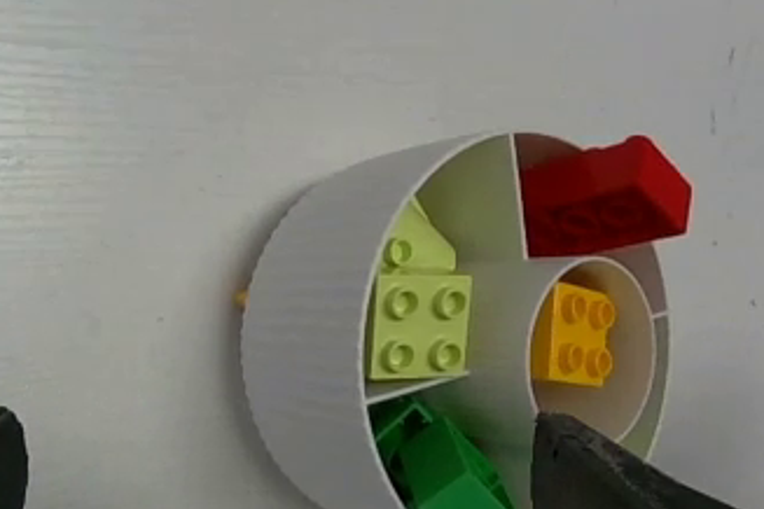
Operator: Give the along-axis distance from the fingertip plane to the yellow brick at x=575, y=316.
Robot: 0.107 m
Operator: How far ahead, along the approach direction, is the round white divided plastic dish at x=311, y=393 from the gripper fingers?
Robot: 0.086 m
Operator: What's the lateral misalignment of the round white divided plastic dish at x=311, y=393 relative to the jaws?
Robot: 0.006 m to the right
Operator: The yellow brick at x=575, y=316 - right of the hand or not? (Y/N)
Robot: Y
